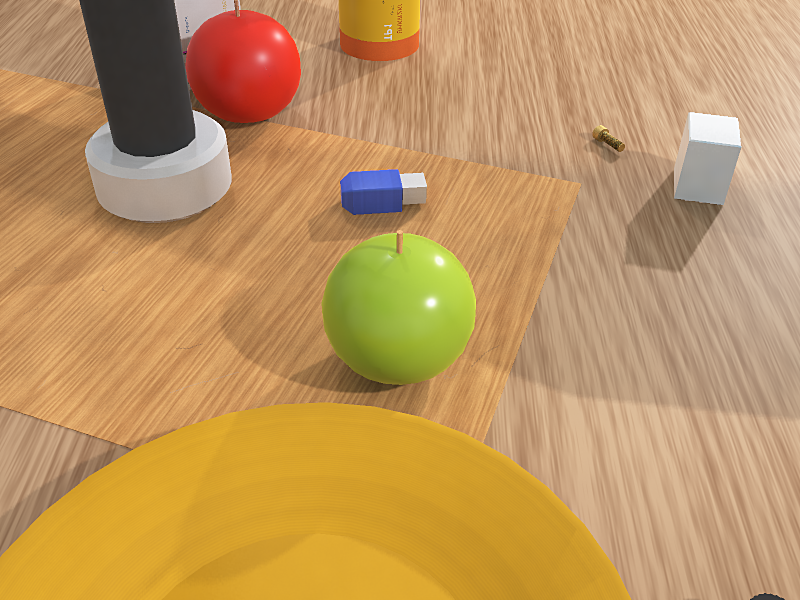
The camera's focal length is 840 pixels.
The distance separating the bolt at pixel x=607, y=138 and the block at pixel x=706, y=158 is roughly 3 inches.
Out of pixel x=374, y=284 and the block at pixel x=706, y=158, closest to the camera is pixel x=374, y=284.
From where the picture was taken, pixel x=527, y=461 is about 14 inches away.
